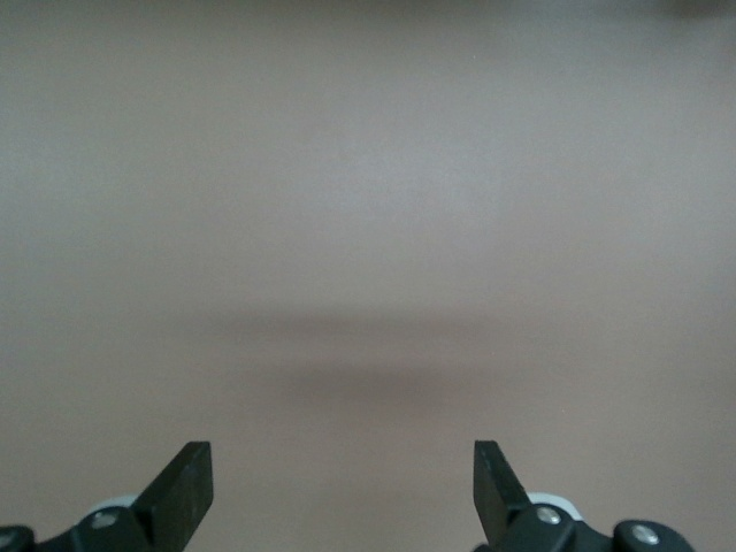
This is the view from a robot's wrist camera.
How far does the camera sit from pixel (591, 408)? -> approx. 56.0 centimetres
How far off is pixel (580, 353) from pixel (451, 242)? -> approx. 21.4 centimetres
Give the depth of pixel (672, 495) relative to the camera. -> approx. 56.8 centimetres
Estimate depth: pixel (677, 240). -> approx. 53.6 centimetres
